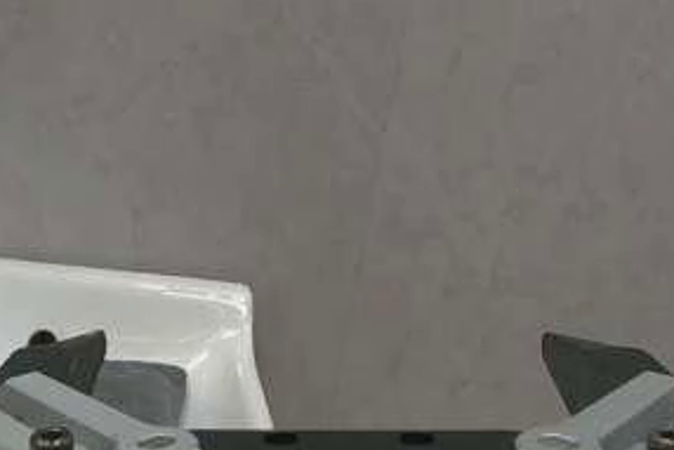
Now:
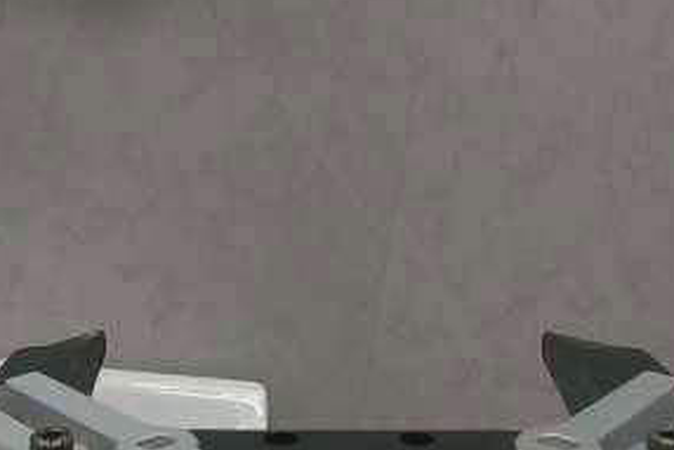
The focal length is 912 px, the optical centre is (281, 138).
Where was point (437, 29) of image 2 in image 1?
out of view
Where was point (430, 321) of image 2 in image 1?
[423, 225]
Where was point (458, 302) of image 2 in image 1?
[453, 206]
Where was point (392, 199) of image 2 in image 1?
[386, 94]
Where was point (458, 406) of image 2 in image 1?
[450, 314]
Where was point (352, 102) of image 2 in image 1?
out of view
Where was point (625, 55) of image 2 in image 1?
out of view
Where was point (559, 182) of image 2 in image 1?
[562, 82]
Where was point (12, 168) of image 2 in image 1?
out of view
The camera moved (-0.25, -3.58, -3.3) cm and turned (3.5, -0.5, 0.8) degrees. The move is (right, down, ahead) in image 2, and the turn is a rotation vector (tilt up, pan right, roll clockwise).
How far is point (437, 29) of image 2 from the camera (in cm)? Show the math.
Match in image 1: out of view, so can't triangulate
Depth: about 63.1 cm
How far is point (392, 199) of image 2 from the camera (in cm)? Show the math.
Match in image 1: (386, 94)
Lens distortion: small
Corrected for the turn = (386, 94) rotated by (-3.5, 0.5, -0.8) degrees = (394, 148)
Parallax in y = 148 - 199 = -51 px
Pixels from centre = 148 - 138 = 10 px
Depth = (focal length * move down - pixels from centre * move ahead) / parallax = (912 * (-3.58) - 10 * (-3.3)) / (-51) = (-3264.96 - (-33)) / (-51) = -3231.96 / (-51) = 63.4 cm
